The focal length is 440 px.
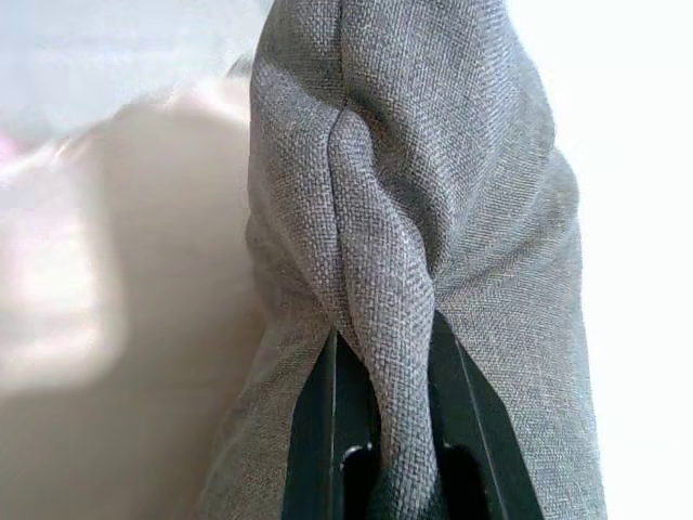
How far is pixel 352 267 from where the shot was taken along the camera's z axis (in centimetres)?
7.4

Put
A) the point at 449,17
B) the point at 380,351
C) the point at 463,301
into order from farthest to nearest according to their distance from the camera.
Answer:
the point at 463,301, the point at 449,17, the point at 380,351

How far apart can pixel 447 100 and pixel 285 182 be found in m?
0.037

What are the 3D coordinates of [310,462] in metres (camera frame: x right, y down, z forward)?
(-0.005, 0.029, 0.062)

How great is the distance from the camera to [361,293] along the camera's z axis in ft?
0.238

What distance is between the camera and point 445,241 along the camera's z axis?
9.0cm

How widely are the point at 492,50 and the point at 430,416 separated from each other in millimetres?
75

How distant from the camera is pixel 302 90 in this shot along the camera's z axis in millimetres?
97

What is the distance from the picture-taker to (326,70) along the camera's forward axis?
9.3 centimetres

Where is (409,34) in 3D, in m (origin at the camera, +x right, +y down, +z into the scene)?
(0.013, -0.044, 0.088)

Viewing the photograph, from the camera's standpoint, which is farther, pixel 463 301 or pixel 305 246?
pixel 463 301

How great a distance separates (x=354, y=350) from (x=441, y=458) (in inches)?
0.84

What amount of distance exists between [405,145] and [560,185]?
75mm

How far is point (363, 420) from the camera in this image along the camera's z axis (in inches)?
2.59

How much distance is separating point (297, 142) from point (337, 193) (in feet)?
0.053

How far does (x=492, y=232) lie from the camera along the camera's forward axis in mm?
116

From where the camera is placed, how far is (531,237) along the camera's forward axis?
130 mm

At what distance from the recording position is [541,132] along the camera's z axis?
122 millimetres

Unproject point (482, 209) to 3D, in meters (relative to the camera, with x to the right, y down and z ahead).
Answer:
(0.034, -0.011, 0.111)

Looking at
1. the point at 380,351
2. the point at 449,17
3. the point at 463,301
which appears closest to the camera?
the point at 380,351

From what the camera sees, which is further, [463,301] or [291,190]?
[463,301]

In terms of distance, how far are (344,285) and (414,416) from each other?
24 millimetres
